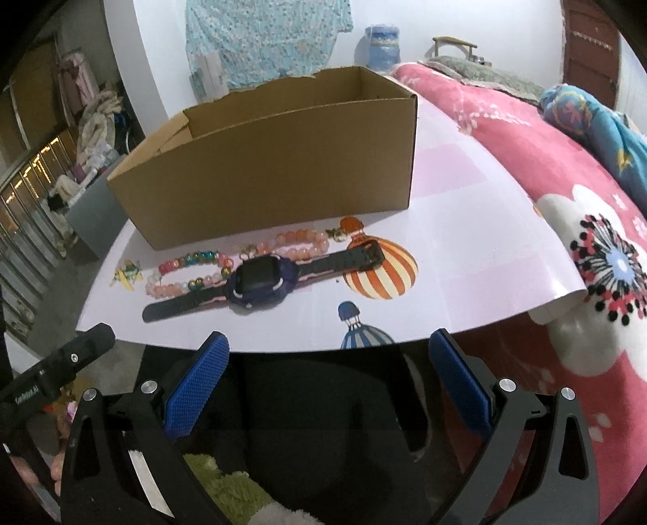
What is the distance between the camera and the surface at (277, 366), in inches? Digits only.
5.0
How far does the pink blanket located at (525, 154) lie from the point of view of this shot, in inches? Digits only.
8.6
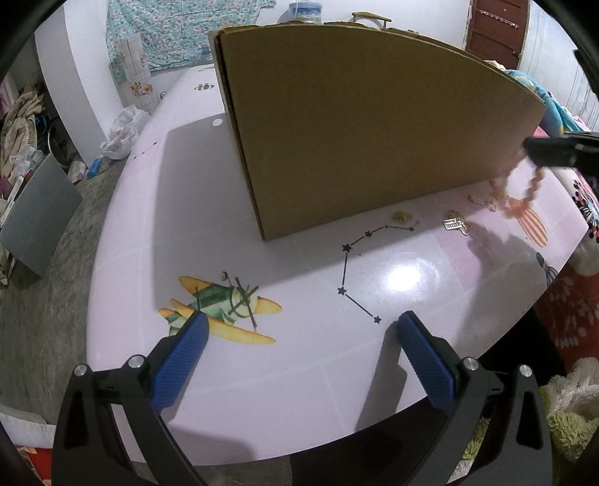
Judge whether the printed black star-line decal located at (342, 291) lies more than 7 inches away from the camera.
No.
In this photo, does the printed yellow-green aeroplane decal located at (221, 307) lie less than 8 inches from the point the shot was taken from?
Yes.
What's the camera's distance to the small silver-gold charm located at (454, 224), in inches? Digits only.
5.6
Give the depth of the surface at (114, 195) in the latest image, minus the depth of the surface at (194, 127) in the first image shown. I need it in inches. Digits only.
-5.2
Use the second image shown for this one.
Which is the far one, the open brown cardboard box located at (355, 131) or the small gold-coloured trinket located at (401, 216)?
small gold-coloured trinket
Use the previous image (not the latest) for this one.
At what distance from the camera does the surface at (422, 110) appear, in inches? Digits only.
14.2
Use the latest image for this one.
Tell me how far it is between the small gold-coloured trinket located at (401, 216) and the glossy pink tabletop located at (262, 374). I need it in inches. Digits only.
5.1
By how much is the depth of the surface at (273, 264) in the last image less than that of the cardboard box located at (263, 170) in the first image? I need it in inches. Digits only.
1.7
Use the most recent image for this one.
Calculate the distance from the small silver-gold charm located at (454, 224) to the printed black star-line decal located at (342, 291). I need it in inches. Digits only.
4.0
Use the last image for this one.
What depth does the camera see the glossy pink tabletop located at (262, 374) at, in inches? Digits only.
3.9
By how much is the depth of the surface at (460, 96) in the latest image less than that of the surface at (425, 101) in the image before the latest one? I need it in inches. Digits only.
12.9
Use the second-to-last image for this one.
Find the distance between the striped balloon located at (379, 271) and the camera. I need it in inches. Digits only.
6.2
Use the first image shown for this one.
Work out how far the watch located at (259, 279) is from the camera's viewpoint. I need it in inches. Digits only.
6.1
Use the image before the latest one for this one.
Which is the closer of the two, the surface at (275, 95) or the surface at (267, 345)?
surface at (267, 345)
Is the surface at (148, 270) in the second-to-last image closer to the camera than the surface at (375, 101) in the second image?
No.
